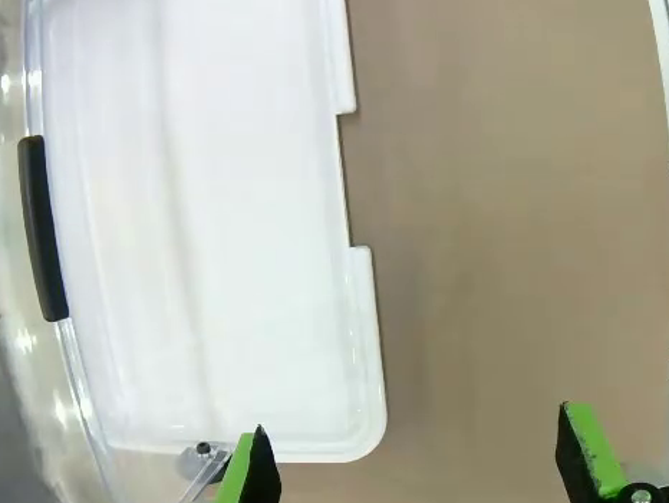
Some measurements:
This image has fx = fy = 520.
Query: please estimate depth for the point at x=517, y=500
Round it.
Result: 42 centimeters.
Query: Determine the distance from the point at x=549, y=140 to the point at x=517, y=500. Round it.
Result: 32 centimeters.
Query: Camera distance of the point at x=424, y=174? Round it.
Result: 39 centimeters.
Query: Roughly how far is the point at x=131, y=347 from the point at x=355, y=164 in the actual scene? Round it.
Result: 26 centimeters.
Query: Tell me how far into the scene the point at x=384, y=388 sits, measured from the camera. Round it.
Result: 41 centimeters.
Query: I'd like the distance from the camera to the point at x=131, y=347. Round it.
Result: 45 centimeters.
